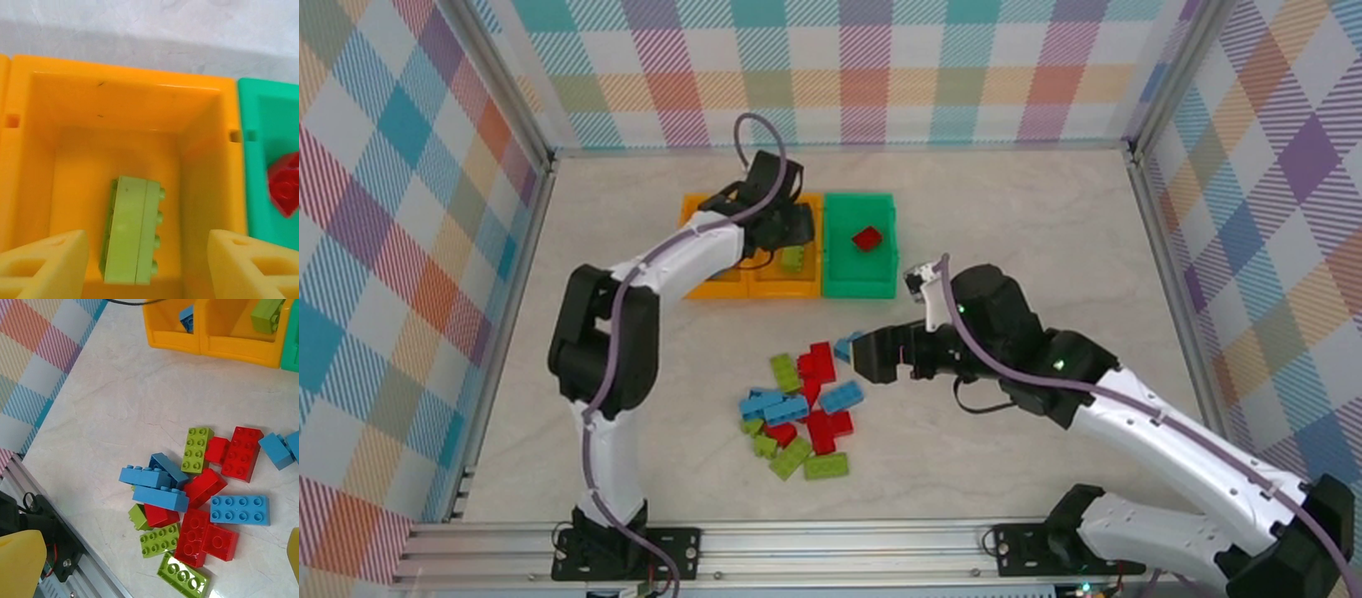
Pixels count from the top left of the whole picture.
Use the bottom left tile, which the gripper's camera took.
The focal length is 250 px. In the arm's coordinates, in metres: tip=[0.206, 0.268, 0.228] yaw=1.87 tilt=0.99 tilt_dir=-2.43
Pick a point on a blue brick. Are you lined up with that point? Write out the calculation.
Blue brick: pixel (187, 314)
Going straight down, the gripper lands at: (272, 550)
Error right in the image ≈ -0.059 m
Error up in the image ≈ 0.361 m
Image right, in the arm's axes = (cos(yaw), sin(yaw)) = (cos(1.87), sin(1.87)) = (-0.295, 0.956)
Image up, in the arm's axes = (-sin(yaw), cos(yaw)) = (-0.956, -0.295)
Move = error right × image right + error up × image up = -0.059 × (-0.295, 0.956) + 0.361 × (-0.956, -0.295) = (-0.328, -0.163) m
New position = tip + move = (0.206, 0.268) + (-0.328, -0.163) = (-0.122, 0.105) m
Distance to move = √((-0.328)² + (-0.163)²) = 0.366 m
Lined up (within 0.02 m)? 0.366 ≥ 0.02, so no
